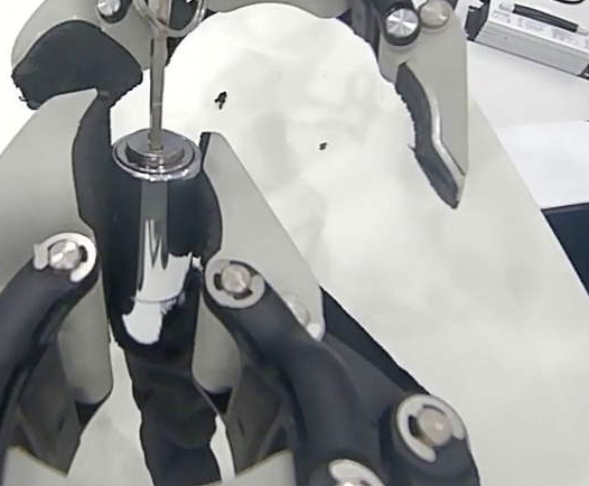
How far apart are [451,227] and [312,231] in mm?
85

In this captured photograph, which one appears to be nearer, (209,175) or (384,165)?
(209,175)

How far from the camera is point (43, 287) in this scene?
0.078 metres

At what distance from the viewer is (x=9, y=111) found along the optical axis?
0.267 meters

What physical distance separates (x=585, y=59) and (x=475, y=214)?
1.221 m

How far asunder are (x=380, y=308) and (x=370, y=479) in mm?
249

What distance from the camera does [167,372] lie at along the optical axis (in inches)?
4.56

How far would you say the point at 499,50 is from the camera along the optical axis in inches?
54.81

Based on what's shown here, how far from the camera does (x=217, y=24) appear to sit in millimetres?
395

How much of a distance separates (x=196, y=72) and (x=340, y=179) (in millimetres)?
125

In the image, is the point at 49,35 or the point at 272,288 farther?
the point at 49,35

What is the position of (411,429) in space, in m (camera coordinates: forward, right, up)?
(0.082, 0.015, -0.025)

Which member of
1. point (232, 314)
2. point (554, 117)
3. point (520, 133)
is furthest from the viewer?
point (554, 117)

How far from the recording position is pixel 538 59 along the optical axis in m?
1.390

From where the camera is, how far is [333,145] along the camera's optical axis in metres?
0.364

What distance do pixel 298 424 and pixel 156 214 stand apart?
48 mm

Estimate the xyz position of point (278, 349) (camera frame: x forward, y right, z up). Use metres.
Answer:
(0.083, -0.003, -0.015)

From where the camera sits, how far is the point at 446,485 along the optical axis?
0.254 ft

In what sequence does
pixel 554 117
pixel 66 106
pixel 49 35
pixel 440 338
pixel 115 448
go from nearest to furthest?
1. pixel 66 106
2. pixel 49 35
3. pixel 115 448
4. pixel 440 338
5. pixel 554 117

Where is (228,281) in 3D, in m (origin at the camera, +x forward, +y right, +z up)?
(0.089, -0.010, -0.006)

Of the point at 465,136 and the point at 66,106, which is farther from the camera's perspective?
the point at 465,136

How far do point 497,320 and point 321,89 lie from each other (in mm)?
180

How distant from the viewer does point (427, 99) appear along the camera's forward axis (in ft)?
0.483
